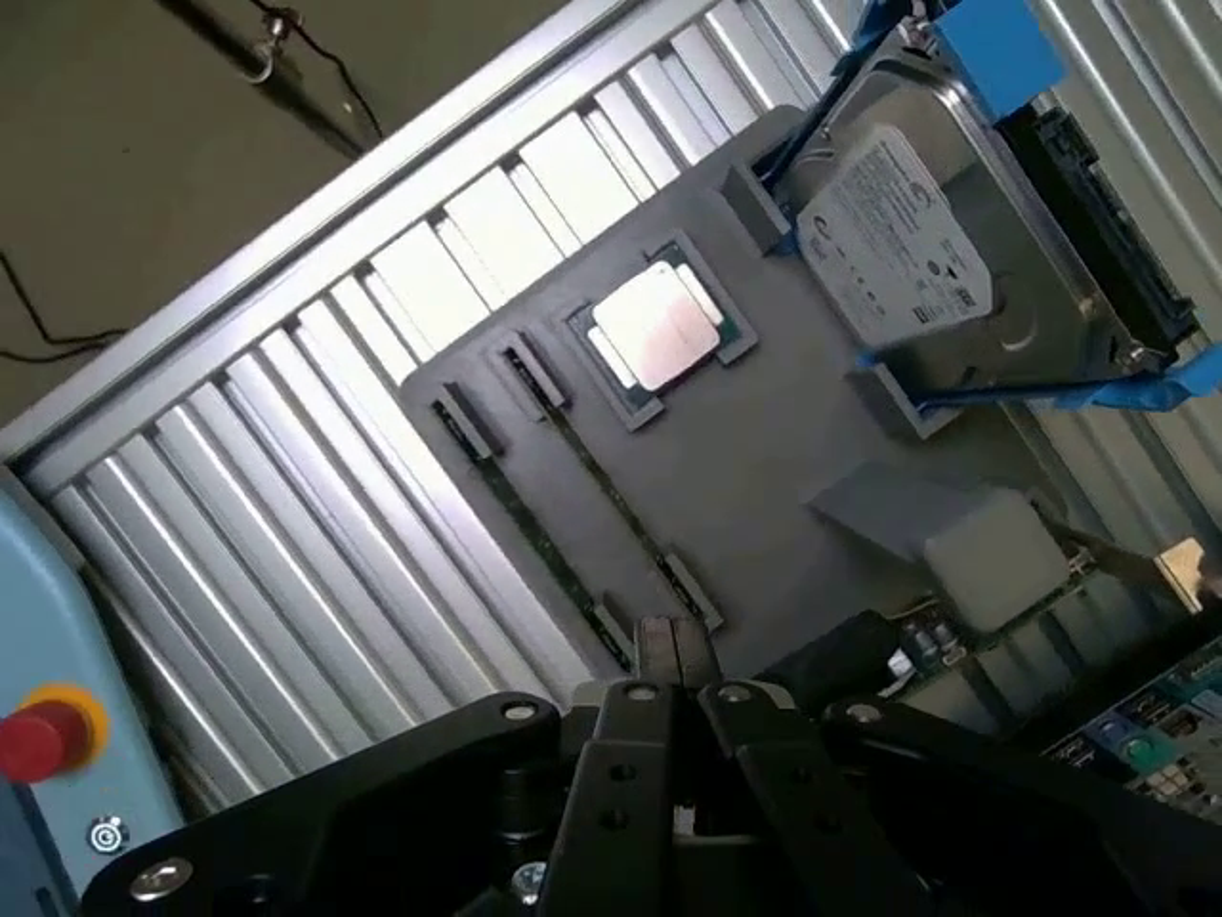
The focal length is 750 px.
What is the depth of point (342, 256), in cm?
32.4
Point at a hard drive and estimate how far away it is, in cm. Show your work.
Location: (951, 268)
Edge pixels: (845, 94), (1070, 382)
Span in the image = sqrt((1070 - 845)**2 + (382 - 94)**2) = 365 px
Actual span ~ 9.8 cm
Depth = focal length * actual span / span in the image = 750 * 9.8 / 365 = 20.1 cm
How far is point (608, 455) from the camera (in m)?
0.323
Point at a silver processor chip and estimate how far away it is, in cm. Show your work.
Location: (655, 325)
Edge pixels: (605, 363), (706, 291)
Span in the image = sqrt((706 - 605)**2 + (363 - 291)**2) = 124 px
Actual span ~ 5.0 cm
Depth = focal length * actual span / span in the image = 750 * 5.0 / 124 = 30.2 cm
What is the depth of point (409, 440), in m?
0.331
